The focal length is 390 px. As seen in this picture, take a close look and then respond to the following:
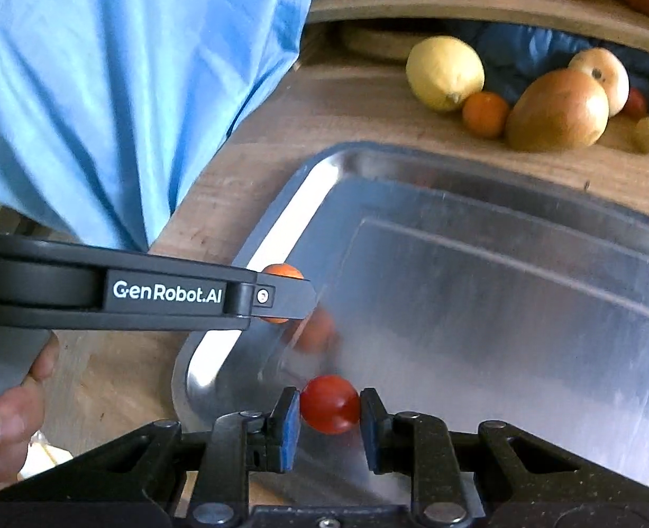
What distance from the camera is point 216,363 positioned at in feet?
0.68

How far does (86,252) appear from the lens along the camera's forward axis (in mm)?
91

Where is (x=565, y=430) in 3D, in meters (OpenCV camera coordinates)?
(0.107, 0.071, 0.139)

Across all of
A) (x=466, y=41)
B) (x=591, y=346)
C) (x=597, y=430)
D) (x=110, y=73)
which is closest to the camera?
(x=597, y=430)

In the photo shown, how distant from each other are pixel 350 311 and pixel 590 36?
26.6cm

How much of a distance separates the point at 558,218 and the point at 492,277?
0.05m

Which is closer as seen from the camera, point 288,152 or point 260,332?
point 260,332

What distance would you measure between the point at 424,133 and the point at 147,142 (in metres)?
0.20

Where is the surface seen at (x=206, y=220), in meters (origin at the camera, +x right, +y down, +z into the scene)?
(-0.086, -0.033, 0.281)

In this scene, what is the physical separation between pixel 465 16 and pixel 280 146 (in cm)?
17.9

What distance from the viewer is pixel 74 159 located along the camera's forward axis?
11.05 inches

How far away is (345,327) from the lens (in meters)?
0.20

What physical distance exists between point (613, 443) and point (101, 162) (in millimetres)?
373

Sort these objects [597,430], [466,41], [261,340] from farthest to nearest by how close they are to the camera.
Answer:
[466,41] → [261,340] → [597,430]

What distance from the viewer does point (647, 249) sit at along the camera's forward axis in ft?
0.54

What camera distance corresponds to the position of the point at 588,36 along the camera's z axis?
20.6 cm

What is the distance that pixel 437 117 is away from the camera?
10.55 inches

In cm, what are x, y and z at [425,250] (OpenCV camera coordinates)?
(5.5, -0.8, 21.0)

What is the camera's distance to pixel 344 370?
189mm

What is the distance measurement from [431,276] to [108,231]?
28.9 cm

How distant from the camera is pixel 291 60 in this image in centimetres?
33.8

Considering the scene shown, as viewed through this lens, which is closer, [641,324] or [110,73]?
[641,324]

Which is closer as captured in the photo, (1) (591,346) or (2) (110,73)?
(1) (591,346)
